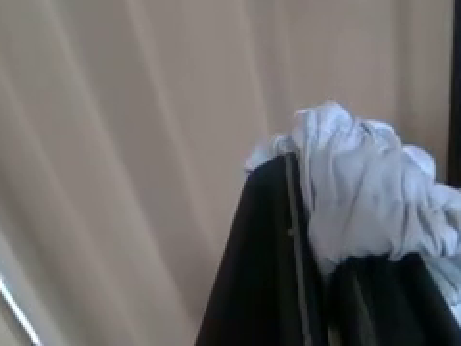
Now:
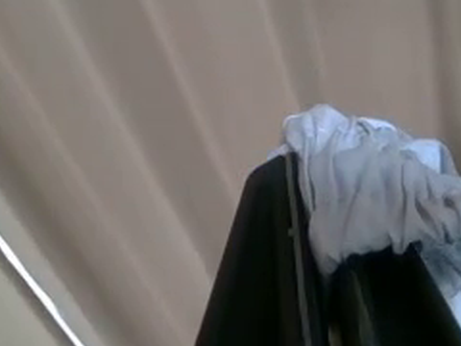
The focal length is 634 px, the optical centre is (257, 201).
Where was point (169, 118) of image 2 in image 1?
[136, 97]
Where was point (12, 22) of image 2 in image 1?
out of view
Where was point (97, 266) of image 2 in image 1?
[48, 239]
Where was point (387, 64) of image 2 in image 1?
[350, 66]
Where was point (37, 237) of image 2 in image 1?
out of view
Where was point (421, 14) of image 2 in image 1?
[388, 21]
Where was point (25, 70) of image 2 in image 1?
out of view
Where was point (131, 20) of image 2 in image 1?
out of view
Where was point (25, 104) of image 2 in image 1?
out of view
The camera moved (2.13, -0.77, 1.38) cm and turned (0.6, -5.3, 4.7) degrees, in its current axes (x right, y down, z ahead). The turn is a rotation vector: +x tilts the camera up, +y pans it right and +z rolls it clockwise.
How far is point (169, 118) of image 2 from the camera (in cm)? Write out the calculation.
Same point in image 1: (136, 97)
Lens distortion: small
Without the rotation = (136, 97) rotated by (-0.6, 5.3, -4.7) degrees = (188, 113)
Shift in x = 188 - 169 = 19 px
Pixels from centre = 188 - 257 = -69 px
Depth = (focal length · move right - pixels from centre · move ahead) / shift = (634 · 2.13 - (-69) · 1.38) / 19 = (1350.42 - (-95.22)) / 19 = 1445.64 / 19 = 76.1 cm
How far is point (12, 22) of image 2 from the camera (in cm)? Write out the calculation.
Same point in image 1: out of view, so can't triangulate
Estimated depth ≈ 64.5 cm
